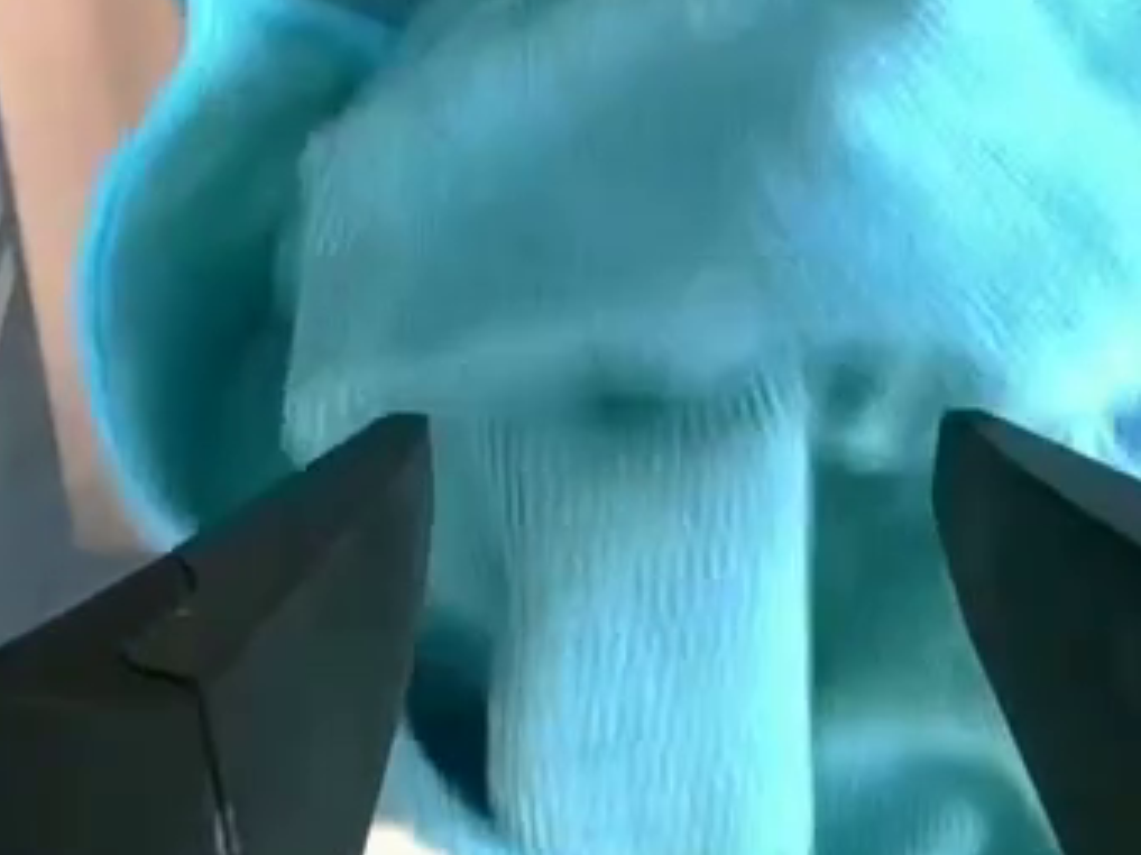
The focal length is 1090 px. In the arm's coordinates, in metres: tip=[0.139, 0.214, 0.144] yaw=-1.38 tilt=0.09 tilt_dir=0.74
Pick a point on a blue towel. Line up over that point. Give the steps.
Blue towel: pixel (705, 146)
Where the gripper would land: (694, 380)
Error right in the image ≈ 0.001 m
Error up in the image ≈ 0.025 m
Image right, in the arm's axes = (cos(yaw), sin(yaw)) = (cos(-1.38), sin(-1.38)) = (0.190, -0.982)
Image up, in the arm's axes = (-sin(yaw), cos(yaw)) = (0.982, 0.190)
Move = error right × image right + error up × image up = 0.001 × (0.190, -0.982) + 0.025 × (0.982, 0.190) = (0.025, 0.004) m
Goal = tip + move = (0.139, 0.214) + (0.025, 0.004) = (0.164, 0.218) m
Distance to move = √(0.025² + 0.004²) = 0.025 m
Lined up before moving (within 0.02 m)? 0.025 ≥ 0.02, so no
